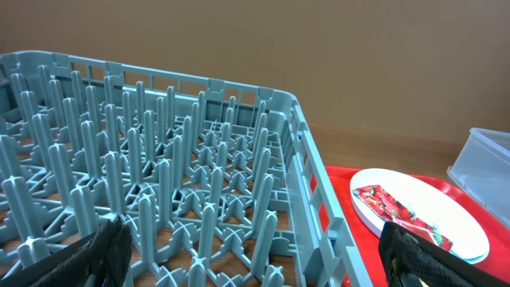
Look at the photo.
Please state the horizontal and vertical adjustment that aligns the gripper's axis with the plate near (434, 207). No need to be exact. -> 11in to the right, then 8in down.
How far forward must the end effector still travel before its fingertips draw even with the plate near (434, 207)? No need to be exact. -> 10in.
